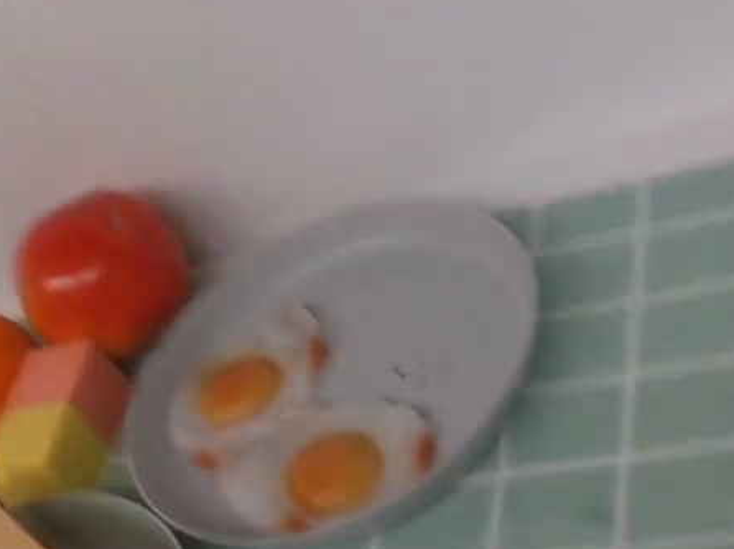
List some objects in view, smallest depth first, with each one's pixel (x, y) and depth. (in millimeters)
- fried egg: [326, 464], 583 mm
- gray plate: [430, 306], 637 mm
- fried egg: [272, 370], 645 mm
- pink block: [79, 375], 657 mm
- red apple: [106, 268], 664 mm

